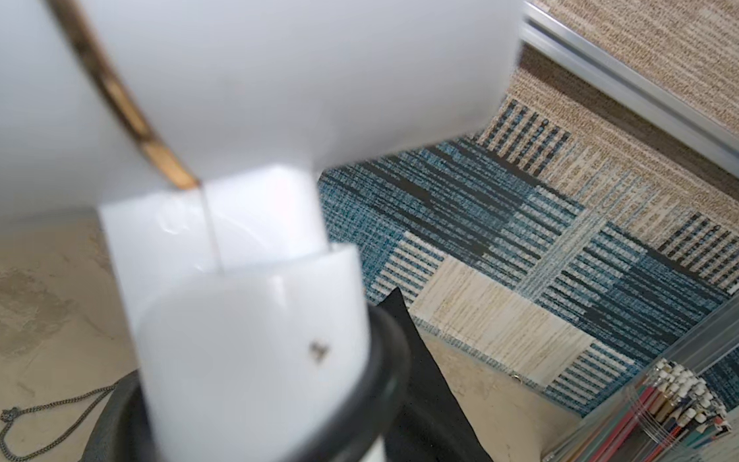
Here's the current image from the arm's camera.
Input: How far off is pixel (428,429) from whoever took this picture (m)? A rough figure will do.
Output: 0.41
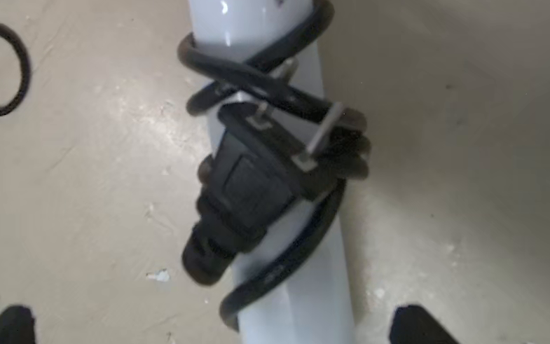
Input: How far off is pixel (172,101) from whoever took this picture (m)? A rough figure will do.
Output: 0.17
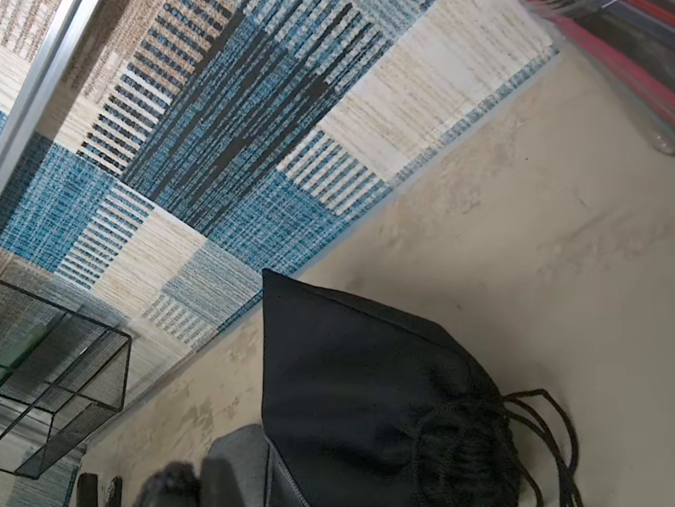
Input: How far off is pixel (62,138) from whoever took this picture (m)? A rough figure will do.
Output: 0.52
